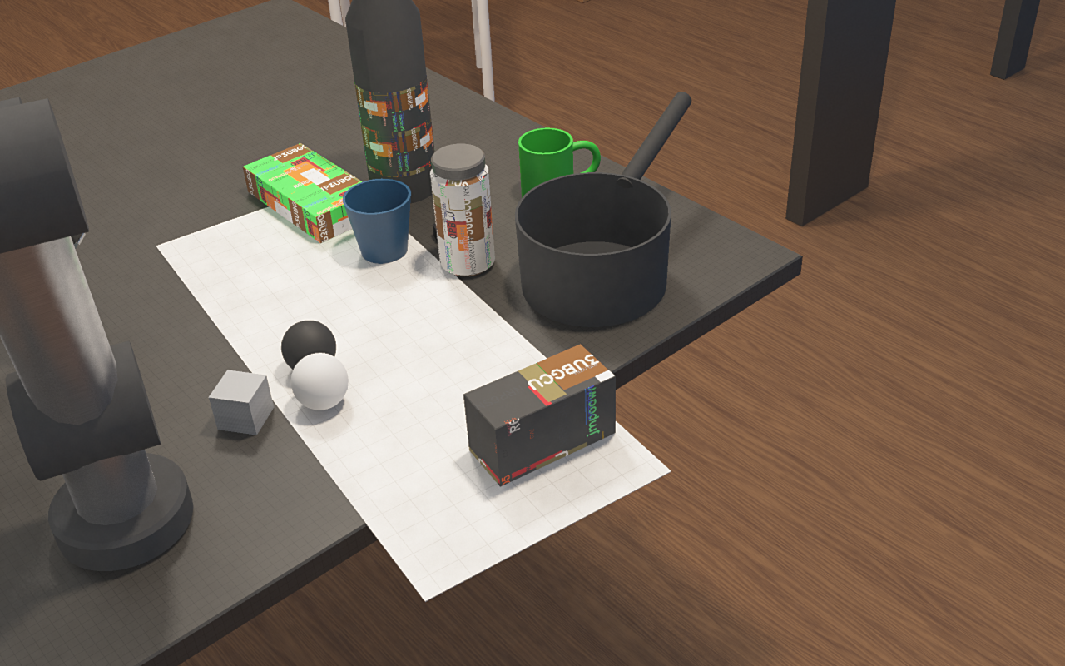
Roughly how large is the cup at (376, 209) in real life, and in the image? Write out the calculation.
Actual size: about 10.2 cm
Endpoints: (376, 179), (376, 263)
Size in pixels = 263 - 179 = 84 px
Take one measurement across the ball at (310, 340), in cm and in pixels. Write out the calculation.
Actual size: about 5.3 cm
Endpoints: (281, 350), (332, 334)
Size in pixels = sqrt((332 - 281)^2 + (350 - 334)^2) = 53 px
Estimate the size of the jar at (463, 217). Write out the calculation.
Actual size: about 15.0 cm
Endpoints: (456, 144), (469, 275)
Size in pixels = sqrt((469 - 456)^2 + (275 - 144)^2) = 132 px
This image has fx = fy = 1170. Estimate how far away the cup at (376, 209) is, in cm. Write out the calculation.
Distance = focal length * actual size / size in pixels = 1170 * 10.2 / 84 = 142.1 cm
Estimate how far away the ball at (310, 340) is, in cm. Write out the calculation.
Distance = focal length * actual size / size in pixels = 1170 * 5.3 / 53 = 117.0 cm
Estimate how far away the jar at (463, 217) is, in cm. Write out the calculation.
Distance = focal length * actual size / size in pixels = 1170 * 15.0 / 132 = 133.0 cm
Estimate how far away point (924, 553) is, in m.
1.982
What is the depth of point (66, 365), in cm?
88.5
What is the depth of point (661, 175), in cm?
300.9
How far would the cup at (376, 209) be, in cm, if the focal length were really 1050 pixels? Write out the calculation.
Distance = focal length * actual size / size in pixels = 1050 * 10.2 / 84 = 127.5 cm
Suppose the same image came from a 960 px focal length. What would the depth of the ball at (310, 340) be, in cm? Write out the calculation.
Distance = focal length * actual size / size in pixels = 960 * 5.3 / 53 = 96.0 cm
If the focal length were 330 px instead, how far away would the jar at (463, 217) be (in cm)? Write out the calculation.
Distance = focal length * actual size / size in pixels = 330 * 15.0 / 132 = 37.5 cm
